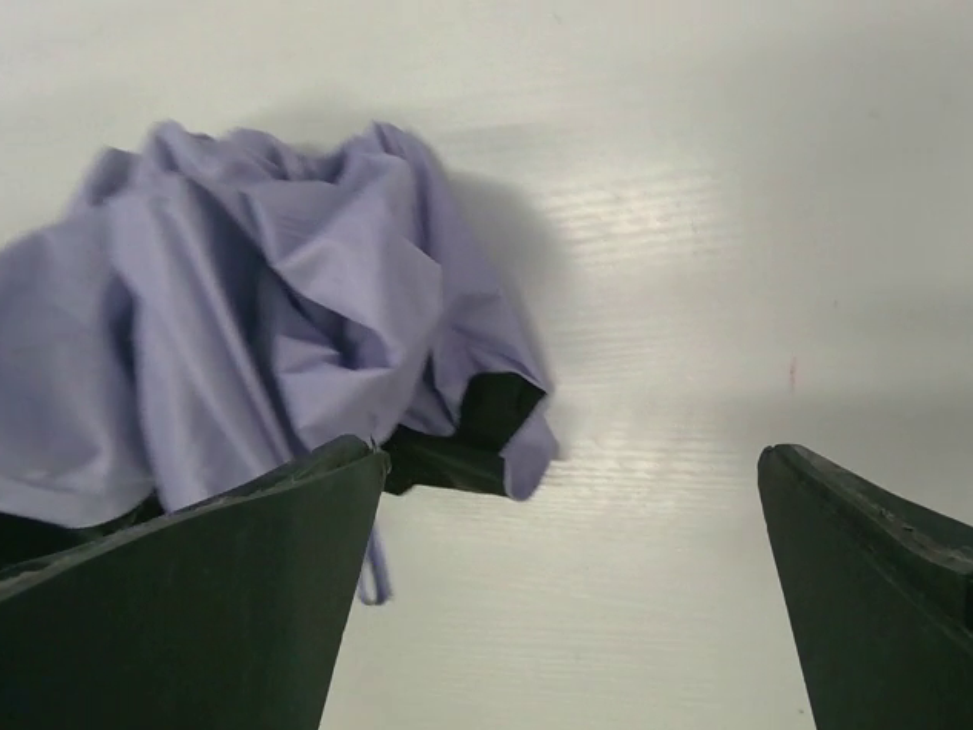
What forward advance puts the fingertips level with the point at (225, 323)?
Close to 66 millimetres.
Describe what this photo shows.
A crumpled light purple piece of fabric with a black underside lies on the left side of a pale, whitish surface. Two dark gripper fingers reach in from the lower left and lower right, and the left one overlaps part of the fabric. The right side of the surface is mostly empty, with a small reddish mark on it.
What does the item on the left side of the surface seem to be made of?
Thin, smooth fabric
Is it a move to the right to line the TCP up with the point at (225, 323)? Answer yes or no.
no
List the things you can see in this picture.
Purple and black fabric item, pale surface, two dark gripper fingers
